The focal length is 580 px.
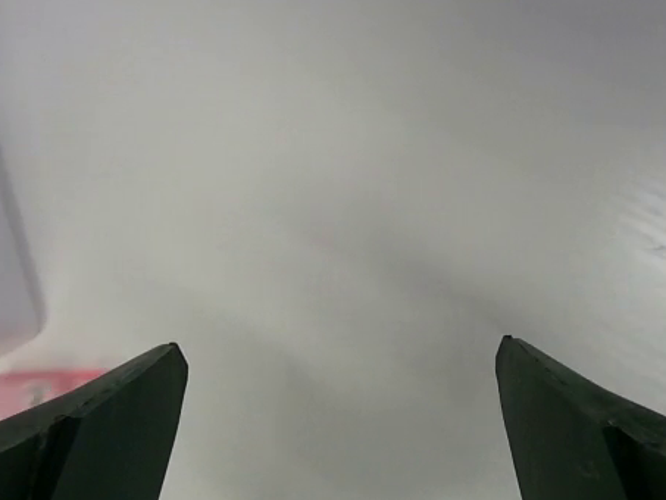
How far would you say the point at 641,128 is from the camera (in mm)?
195

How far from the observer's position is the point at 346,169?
0.790 ft

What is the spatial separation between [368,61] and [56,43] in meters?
0.180

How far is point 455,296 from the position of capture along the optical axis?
0.218 meters

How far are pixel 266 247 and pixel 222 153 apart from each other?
4.9 cm

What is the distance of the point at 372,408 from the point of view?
229 mm

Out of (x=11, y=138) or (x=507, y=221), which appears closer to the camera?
(x=507, y=221)

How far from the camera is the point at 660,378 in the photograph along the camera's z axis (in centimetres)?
18.6

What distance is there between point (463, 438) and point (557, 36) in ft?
0.498

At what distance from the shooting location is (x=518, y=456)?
0.423 ft

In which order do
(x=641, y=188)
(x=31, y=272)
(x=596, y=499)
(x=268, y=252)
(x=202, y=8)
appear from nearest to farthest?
(x=596, y=499) < (x=641, y=188) < (x=268, y=252) < (x=202, y=8) < (x=31, y=272)

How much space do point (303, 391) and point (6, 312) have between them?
159mm

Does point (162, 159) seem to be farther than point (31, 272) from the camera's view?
No

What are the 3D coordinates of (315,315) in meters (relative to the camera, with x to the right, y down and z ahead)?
(-0.007, 0.027, 0.242)

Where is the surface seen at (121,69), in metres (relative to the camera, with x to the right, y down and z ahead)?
(-0.105, -0.089, 0.296)

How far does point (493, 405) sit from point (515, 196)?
0.077 m

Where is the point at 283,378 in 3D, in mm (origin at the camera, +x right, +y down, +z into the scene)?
(-21, 55, 247)

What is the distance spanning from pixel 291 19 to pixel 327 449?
183 mm

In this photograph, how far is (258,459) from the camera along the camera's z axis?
250 millimetres

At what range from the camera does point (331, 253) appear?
241mm

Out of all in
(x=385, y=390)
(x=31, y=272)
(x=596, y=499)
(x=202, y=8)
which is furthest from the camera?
(x=31, y=272)

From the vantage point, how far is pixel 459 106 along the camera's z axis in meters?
0.222
